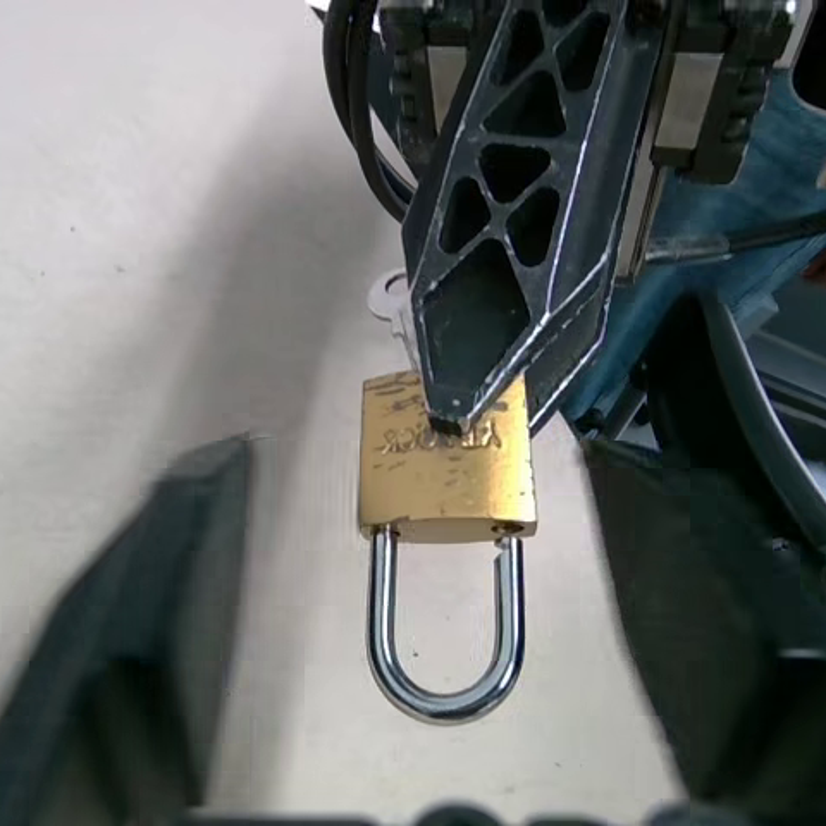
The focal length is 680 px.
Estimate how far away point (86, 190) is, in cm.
23.8
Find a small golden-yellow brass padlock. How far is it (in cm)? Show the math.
Location: (434, 486)
Edges: (362, 456), (530, 456)
Apparent span = 530 - 362 = 168 px
True span ≈ 2.3 cm
Depth = focal length × true span / apparent span = 680 × 2.3 / 168 = 9.3 cm
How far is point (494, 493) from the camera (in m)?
0.086
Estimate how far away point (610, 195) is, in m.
0.089
